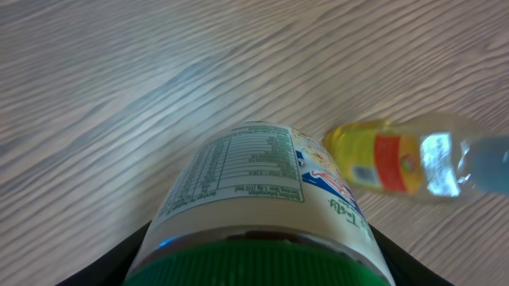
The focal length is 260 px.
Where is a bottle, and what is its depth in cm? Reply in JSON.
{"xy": [416, 158], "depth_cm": 15.9}
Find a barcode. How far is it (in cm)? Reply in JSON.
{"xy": [364, 173], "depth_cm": 20.9}
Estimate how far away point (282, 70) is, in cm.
25.9
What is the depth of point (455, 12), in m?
0.319
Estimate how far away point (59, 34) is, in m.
0.209
